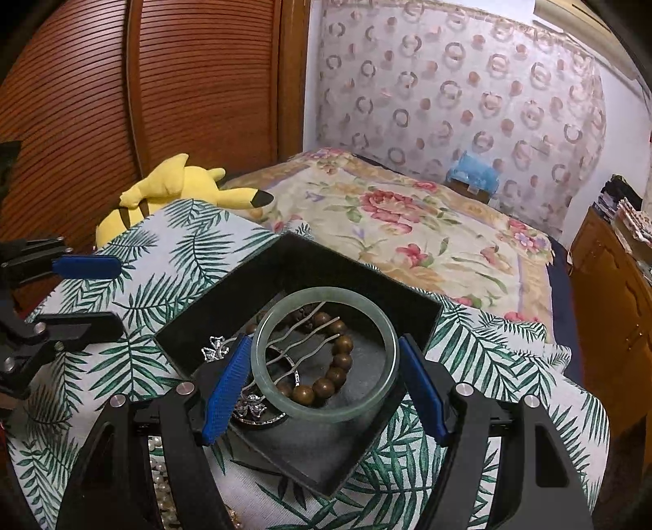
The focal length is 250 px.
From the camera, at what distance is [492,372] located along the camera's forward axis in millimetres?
165

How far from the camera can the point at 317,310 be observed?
0.633 feet

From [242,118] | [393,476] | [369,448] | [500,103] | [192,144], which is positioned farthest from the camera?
[500,103]

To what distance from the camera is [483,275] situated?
0.69m

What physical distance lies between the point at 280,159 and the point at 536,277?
1368mm

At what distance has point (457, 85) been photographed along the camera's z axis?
1189mm

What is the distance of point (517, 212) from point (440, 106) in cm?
95.2

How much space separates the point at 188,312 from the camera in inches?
5.41

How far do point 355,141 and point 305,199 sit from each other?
51.33 inches

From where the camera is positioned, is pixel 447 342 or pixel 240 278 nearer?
pixel 240 278

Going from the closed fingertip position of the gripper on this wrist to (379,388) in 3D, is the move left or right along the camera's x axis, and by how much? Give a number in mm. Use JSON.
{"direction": "right", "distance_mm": 23}

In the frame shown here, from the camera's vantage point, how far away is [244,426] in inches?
5.35

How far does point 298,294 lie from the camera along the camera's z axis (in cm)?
13.3

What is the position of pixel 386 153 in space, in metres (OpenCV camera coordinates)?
(0.498, -0.980, 1.809)

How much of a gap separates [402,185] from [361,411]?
1190mm

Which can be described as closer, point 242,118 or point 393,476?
point 393,476

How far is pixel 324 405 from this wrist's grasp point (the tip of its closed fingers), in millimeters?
54

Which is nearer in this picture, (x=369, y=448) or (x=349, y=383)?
(x=369, y=448)

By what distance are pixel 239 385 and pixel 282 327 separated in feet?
0.33

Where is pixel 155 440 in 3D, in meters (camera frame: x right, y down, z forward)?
(-0.119, 0.116, 0.117)

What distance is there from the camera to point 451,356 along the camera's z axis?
0.587 feet

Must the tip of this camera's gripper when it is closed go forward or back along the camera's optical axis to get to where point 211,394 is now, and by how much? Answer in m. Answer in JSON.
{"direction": "back", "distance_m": 0.057}

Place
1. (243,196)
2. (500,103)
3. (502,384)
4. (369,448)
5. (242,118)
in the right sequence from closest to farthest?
(369,448), (502,384), (243,196), (242,118), (500,103)

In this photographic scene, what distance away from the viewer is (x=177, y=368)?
4.32 inches

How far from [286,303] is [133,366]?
158mm

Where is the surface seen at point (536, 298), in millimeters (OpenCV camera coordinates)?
(712, 79, 618)

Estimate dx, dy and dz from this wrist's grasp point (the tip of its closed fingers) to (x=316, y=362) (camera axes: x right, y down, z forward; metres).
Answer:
(-0.007, 0.027, 0.045)
